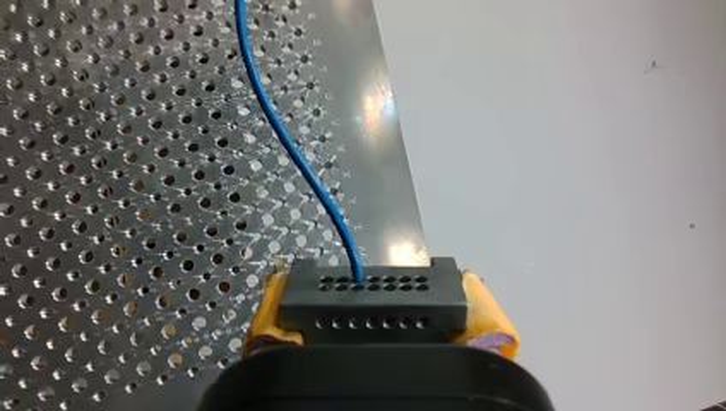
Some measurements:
Q: When you look at this photo, can you tell me which of the two, the spot at <541, 283> or the spot at <101, 124>, is positioned farther away from the camera that took it?
A: spot at <541, 283>
Q: Find the distance between the spot at <572, 324> and the camera. Report lengths in cm. Leave out the unit.
A: 107.6
Q: Range to the spot at <466, 67>? Report lengths in cm. Leave out the unit.
A: 105.2
Q: How much depth separates the spot at <161, 300> from the spot at <586, 288>? Report lengths in cm. Leave out the unit.
A: 73.9
Q: the depth at the spot at <225, 45>? Report lengths in cm. Leave out the unit.
A: 36.8
Q: Judging from the image, how far is the spot at <225, 45> from the spot at <161, 300>? Report lengths in cm. Leave out the unit.
A: 18.4
